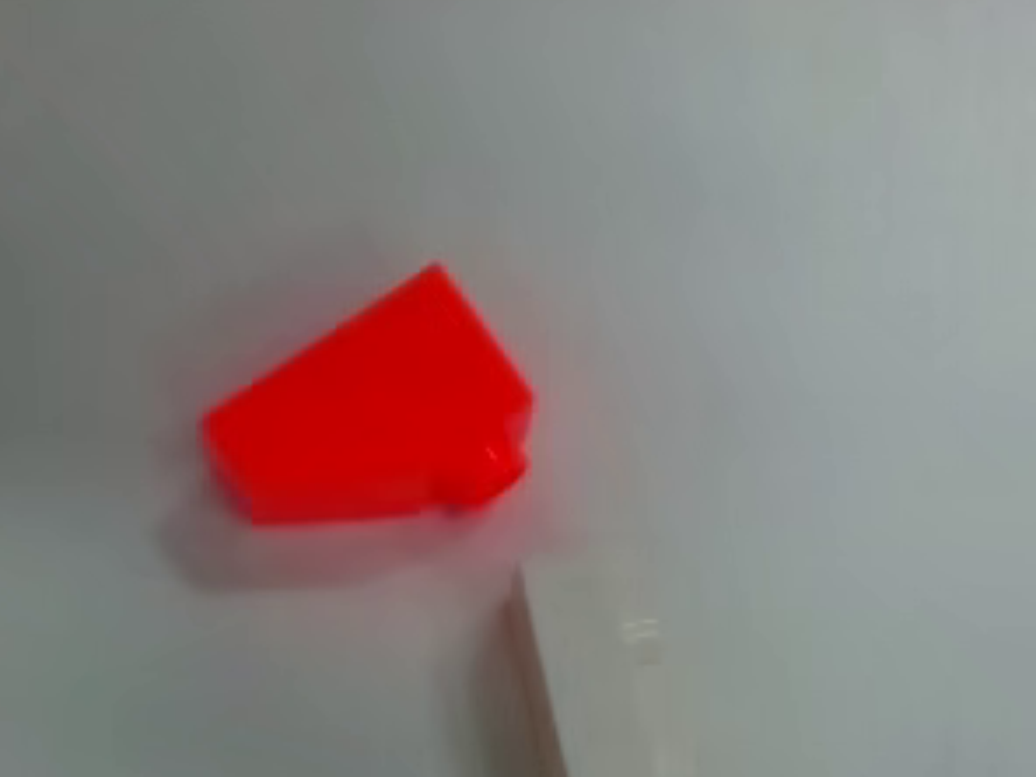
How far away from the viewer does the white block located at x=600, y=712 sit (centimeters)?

22.1 cm.

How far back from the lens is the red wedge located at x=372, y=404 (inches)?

The red wedge located at x=372, y=404 sits about 9.0 in away.

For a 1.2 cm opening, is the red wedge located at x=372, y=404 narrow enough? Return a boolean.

false

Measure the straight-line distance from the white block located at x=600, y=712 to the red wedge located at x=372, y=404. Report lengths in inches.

approx 1.6 in

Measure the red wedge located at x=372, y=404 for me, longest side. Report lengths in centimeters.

Estimated 3.4 cm.

